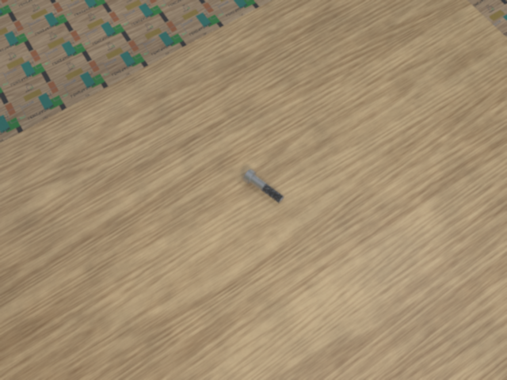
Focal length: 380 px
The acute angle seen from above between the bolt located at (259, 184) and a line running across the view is 38°.
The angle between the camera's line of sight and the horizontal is 71°.
